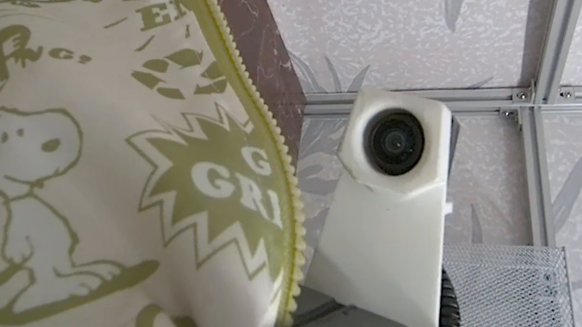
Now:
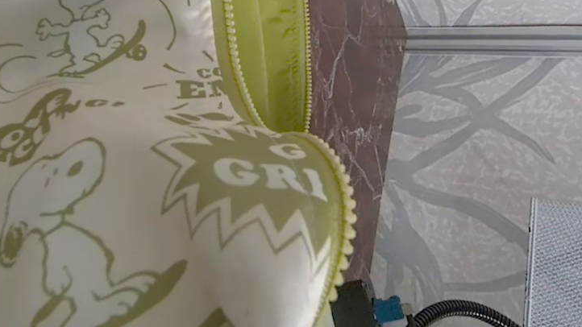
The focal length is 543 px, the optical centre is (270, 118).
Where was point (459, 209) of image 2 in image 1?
hidden
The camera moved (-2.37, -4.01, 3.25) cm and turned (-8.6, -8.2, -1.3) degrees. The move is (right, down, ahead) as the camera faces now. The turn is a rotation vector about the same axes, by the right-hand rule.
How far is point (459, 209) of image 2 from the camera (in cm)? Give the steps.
In image 1: hidden, so can't triangulate
Depth ≈ 81.4 cm
